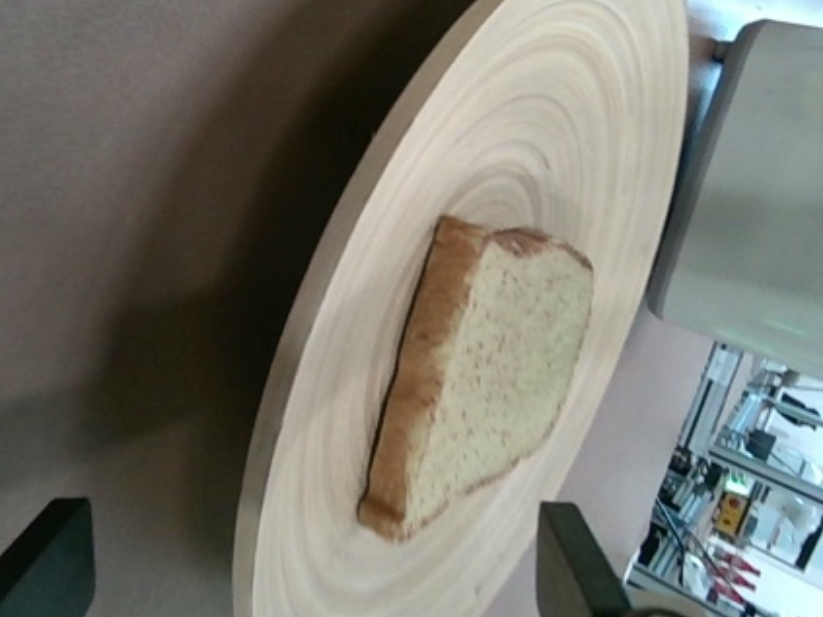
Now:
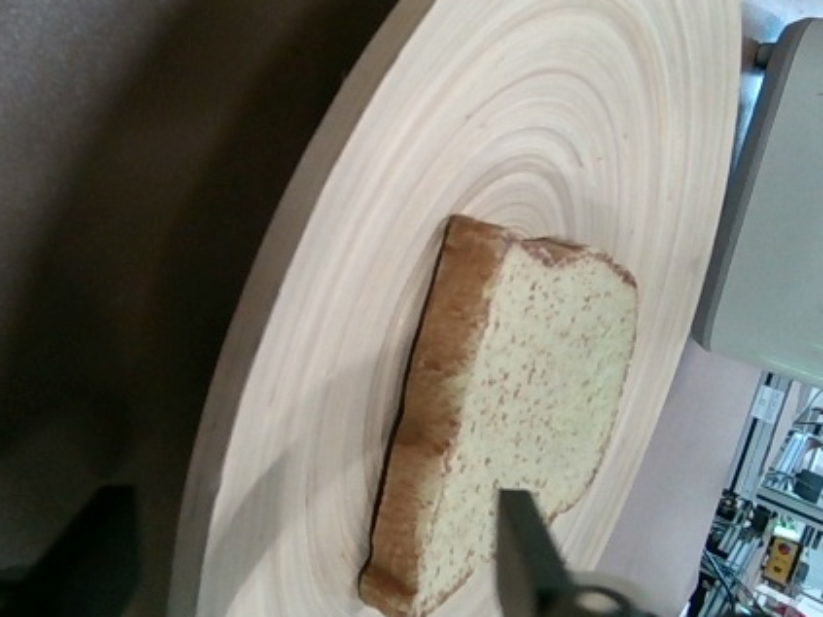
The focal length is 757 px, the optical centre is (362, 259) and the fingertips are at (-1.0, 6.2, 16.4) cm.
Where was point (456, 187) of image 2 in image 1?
[445, 194]
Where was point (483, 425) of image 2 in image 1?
[461, 385]
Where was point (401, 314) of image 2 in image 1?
[398, 296]
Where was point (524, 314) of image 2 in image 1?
[497, 296]
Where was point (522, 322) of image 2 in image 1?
[495, 302]
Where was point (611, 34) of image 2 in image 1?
[578, 64]
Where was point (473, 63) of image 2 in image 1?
[464, 102]
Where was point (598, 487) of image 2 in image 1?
[554, 438]
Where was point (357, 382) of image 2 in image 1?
[363, 350]
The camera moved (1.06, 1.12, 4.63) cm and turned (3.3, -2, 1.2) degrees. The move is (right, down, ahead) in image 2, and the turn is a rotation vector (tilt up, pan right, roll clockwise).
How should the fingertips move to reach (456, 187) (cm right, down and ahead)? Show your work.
In image 1: (445, 194)
Lens distortion: small
Without the rotation = (445, 194) rotated by (-3.3, 2, -1.2) degrees = (471, 236)
Shift in y = 236 - 187 = 49 px
Pixels from centre = 236 - 259 = -23 px
Depth = (focal length × move down - pixels from centre × move ahead) / shift = (757 × 1.12 - (-23) × 4.63) / 49 = (847.84 - (-106.49)) / 49 = 954.33 / 49 = 19.5 cm
Right of the camera = (x - centre x) × depth / focal length = (456 - 362) × 19.5 / 757 = 2.4 cm
Down from the camera = (y - centre y) × depth / focal length = (187 - 259) × 19.5 / 757 = -1.9 cm
From the fingertips = (right, down, depth) - fingertips = (2.4, -1.9, 19.5) - (-1.0, 6.2, 16.4) = (3.4, -8.1, 3.1) cm
Between the fingers? no
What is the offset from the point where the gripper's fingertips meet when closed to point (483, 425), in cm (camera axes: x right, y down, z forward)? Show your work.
In image 1: (461, 385)
Lens distortion: small
Without the rotation = (461, 385) rotated by (-3.3, 2, -1.2) degrees = (492, 429)
Shift in x = 492 - 483 = 9 px, too small to triangulate
Estimated depth ≈ 21.3 cm
Right of the camera = (x - centre x) × depth / focal length = (483 - 362) × 21.3 / 757 = 3.4 cm
Down from the camera = (y - centre y) × depth / focal length = (425 - 259) × 21.3 / 757 = 4.7 cm
From the fingertips = (right, down, depth) - fingertips = (3.4, 4.7, 21.3) - (-1.0, 6.2, 16.4) = (4.4, -1.5, 4.9) cm
Between the fingers? no
